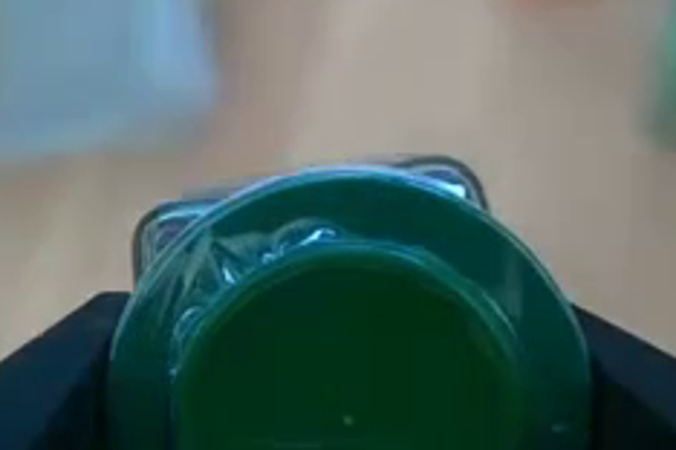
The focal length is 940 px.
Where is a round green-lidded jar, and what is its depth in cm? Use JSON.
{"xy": [348, 379], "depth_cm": 8.1}
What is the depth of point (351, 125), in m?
0.39
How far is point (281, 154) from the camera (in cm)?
39.3
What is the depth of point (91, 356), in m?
0.09
